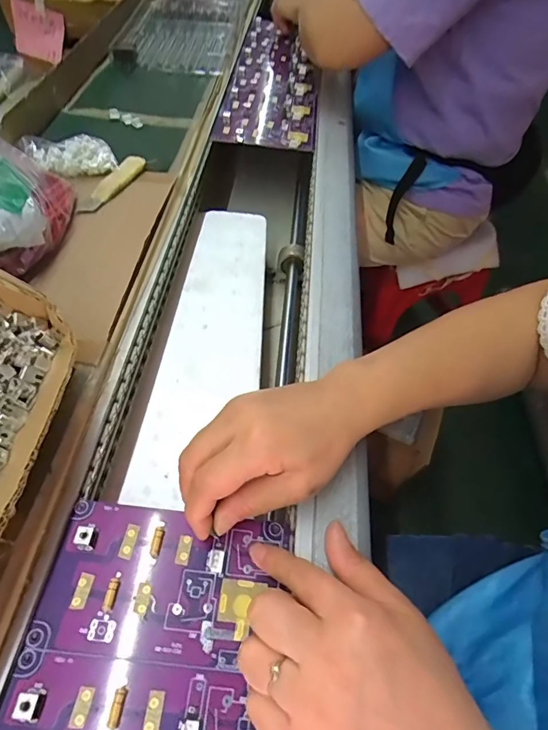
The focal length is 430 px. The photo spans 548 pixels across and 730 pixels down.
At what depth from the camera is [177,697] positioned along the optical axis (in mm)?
232

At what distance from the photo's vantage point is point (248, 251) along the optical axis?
1.741 ft

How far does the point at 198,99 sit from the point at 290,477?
0.617m

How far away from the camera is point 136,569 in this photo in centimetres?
26.6

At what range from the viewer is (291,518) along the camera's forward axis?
29.5 centimetres

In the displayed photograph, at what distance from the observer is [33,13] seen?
0.836m

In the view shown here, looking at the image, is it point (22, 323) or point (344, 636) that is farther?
point (22, 323)

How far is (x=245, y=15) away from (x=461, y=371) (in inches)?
38.45

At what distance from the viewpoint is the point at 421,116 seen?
0.727 meters

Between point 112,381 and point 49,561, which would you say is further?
point 112,381

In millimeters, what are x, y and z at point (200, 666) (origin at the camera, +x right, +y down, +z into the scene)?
(-41, 168, 240)

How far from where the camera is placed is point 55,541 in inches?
10.64

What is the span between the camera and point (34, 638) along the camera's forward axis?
0.243 meters

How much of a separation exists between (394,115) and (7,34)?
2.584 ft

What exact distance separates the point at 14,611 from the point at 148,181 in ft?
1.431

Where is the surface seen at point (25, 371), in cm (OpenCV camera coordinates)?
(-16.7, 0.4, 28.8)

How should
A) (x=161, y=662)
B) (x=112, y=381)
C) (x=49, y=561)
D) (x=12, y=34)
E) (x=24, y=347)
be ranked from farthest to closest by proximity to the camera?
(x=12, y=34) > (x=112, y=381) > (x=24, y=347) > (x=49, y=561) > (x=161, y=662)

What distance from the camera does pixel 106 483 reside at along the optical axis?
1.103 feet

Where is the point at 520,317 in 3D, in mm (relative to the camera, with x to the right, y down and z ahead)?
(195, -38, 340)

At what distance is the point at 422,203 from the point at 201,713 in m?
0.811

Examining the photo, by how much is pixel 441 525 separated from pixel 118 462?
108.0cm

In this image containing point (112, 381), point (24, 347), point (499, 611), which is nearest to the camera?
point (24, 347)

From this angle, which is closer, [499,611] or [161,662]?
[161,662]
